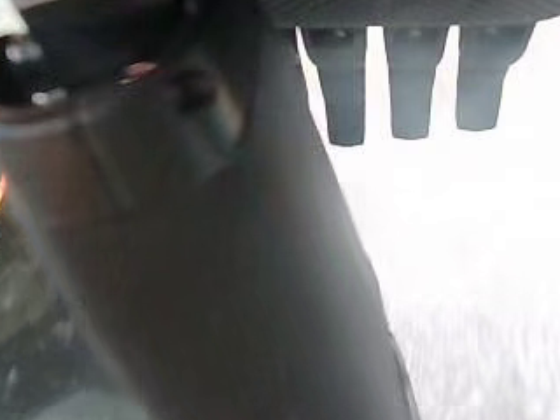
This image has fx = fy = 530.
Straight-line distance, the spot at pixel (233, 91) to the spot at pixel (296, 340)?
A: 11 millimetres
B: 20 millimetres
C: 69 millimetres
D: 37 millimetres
D
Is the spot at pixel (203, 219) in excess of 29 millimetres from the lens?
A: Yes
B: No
A
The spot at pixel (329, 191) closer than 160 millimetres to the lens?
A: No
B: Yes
B
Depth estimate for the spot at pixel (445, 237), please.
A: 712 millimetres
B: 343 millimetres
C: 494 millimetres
C
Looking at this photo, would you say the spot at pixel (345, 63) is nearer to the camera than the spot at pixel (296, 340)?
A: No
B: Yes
A
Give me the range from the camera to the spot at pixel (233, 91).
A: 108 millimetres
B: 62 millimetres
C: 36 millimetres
B
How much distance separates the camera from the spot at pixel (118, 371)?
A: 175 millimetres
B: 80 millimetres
B
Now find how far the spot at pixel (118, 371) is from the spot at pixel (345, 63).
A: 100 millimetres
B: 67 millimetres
B
